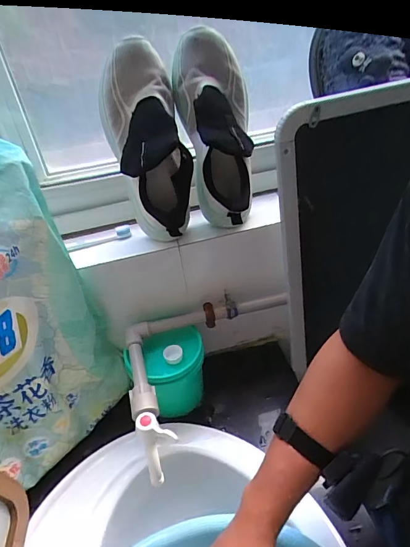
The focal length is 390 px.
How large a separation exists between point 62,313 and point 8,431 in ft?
0.610

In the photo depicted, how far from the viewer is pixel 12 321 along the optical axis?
1.745 feet

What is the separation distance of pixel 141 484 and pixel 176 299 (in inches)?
11.90

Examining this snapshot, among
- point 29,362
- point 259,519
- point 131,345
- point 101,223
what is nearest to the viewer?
point 259,519

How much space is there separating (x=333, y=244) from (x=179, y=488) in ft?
1.525

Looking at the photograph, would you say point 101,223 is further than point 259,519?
Yes

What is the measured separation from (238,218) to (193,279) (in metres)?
0.159

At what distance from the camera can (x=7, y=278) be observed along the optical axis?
51.9 cm

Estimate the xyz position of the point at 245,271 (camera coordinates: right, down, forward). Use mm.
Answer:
(69, -4, 672)

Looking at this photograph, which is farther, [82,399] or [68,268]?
[82,399]

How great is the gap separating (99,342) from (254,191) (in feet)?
1.260

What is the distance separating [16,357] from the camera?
545 millimetres

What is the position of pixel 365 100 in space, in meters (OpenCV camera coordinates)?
(0.215, -0.231, 0.525)

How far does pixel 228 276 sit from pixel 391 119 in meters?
0.336

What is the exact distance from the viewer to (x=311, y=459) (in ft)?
1.353

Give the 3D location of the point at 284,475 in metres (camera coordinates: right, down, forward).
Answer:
(0.083, 0.211, 0.408)

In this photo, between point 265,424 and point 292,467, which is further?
point 265,424

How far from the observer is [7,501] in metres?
0.521

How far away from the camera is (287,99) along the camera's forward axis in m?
0.724

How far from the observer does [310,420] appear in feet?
1.379

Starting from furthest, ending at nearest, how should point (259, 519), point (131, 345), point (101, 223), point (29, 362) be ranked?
point (101, 223)
point (131, 345)
point (29, 362)
point (259, 519)

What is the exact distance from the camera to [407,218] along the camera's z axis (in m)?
0.320

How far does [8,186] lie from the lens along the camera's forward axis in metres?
0.508
